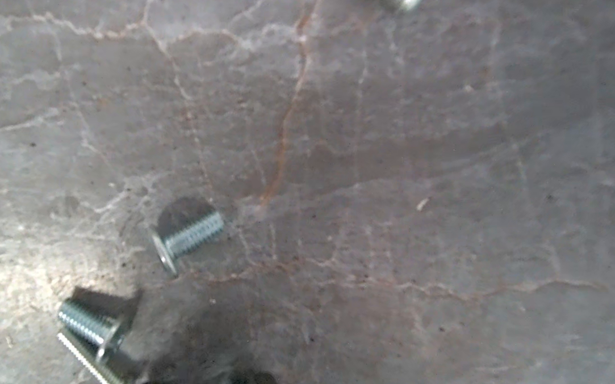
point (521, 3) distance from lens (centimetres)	9
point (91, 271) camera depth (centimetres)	8
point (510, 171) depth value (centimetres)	10
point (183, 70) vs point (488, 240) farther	point (488, 240)
